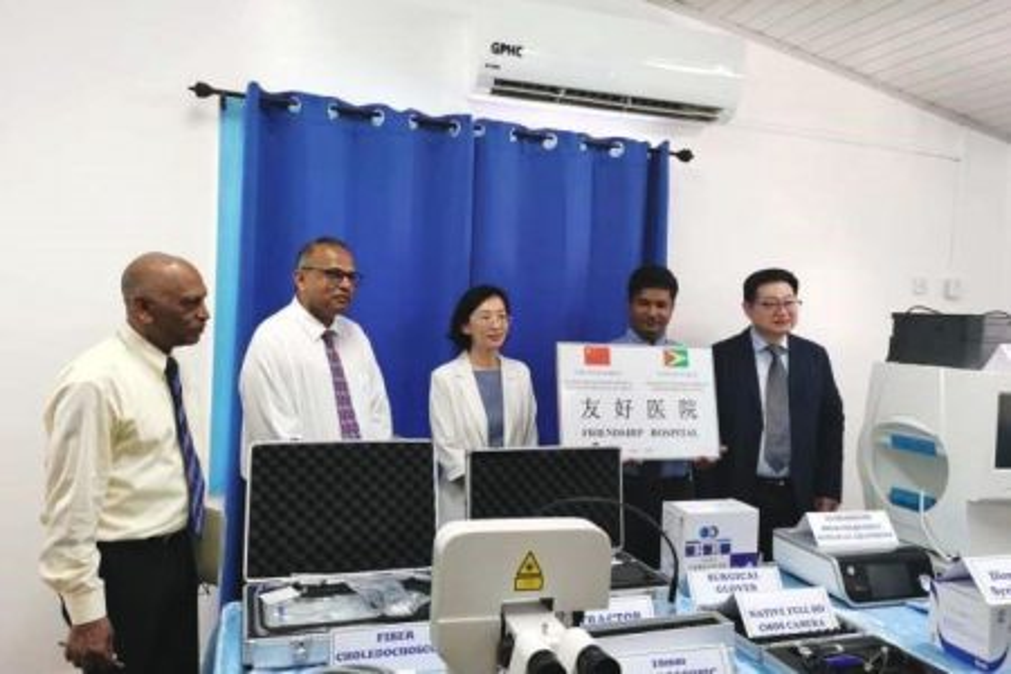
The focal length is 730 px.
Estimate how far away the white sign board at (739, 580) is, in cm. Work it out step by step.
Endpoints: (688, 590), (782, 582)
True size ≈ 20.0 cm
Size in the image = √((782 - 688)² + (590 - 582)²) = 94 px
Distance = focal length · true size / size in the image = 730 · 20.0 / 94 = 155.3 cm
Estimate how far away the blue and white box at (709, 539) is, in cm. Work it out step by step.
Endpoints: (660, 543), (758, 543)
True size ≈ 22.9 cm
Size in the image = 758 - 660 = 98 px
Distance = focal length · true size / size in the image = 730 · 22.9 / 98 = 170.6 cm
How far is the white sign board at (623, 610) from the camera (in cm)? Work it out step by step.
Endpoints: (584, 615), (654, 606)
True size ≈ 13.6 cm
Size in the image = √((654 - 584)² + (615 - 606)²) = 71 px
Distance = focal length · true size / size in the image = 730 · 13.6 / 71 = 139.8 cm
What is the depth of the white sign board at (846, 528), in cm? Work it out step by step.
Endpoints: (811, 533), (894, 528)
True size ≈ 20.3 cm
Size in the image = √((894 - 811)² + (533 - 528)²) = 83 px
Distance = focal length · true size / size in the image = 730 · 20.3 / 83 = 178.5 cm
